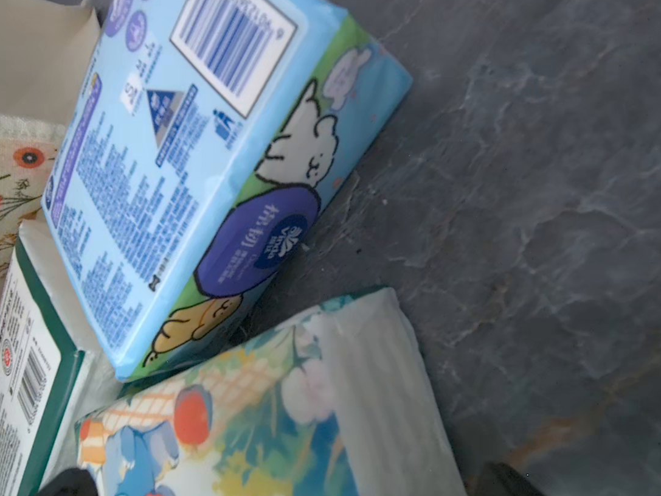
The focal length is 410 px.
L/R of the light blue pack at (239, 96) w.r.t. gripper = left
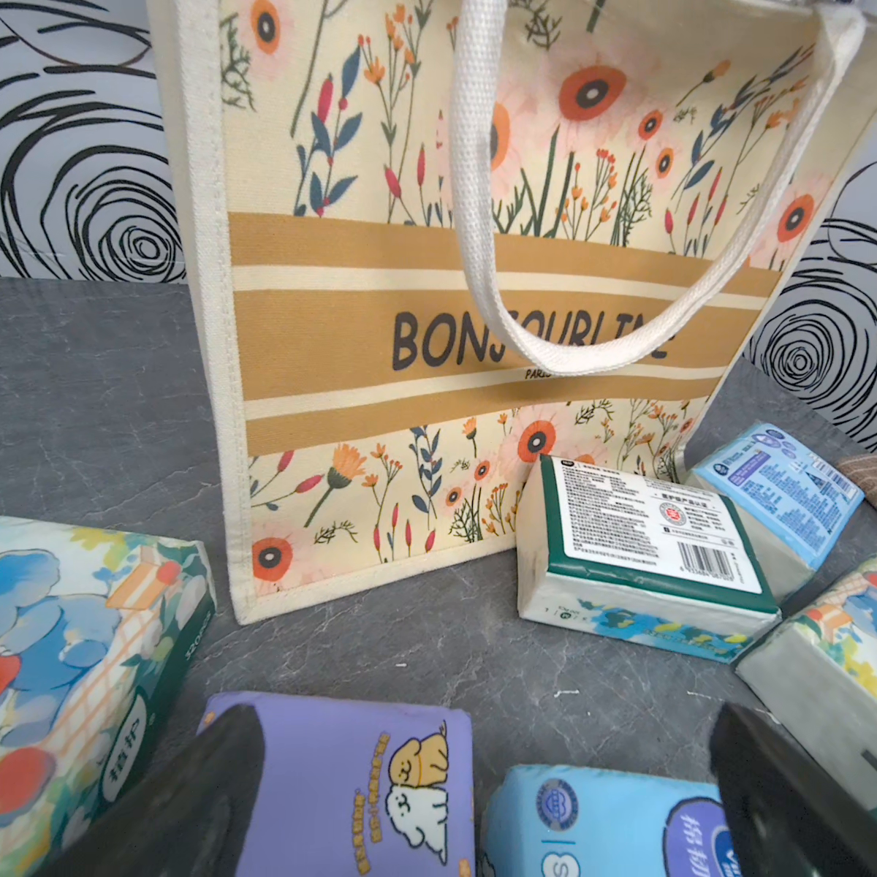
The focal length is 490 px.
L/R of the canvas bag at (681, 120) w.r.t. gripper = right
